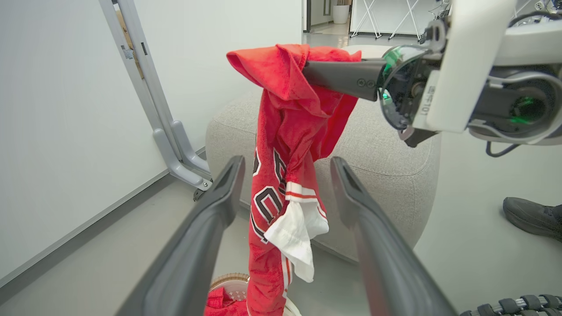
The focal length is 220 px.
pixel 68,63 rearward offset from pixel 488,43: 39 centimetres
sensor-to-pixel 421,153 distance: 39 centimetres
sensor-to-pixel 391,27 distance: 335 centimetres
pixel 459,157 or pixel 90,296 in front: pixel 90,296
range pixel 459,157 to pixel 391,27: 332 centimetres
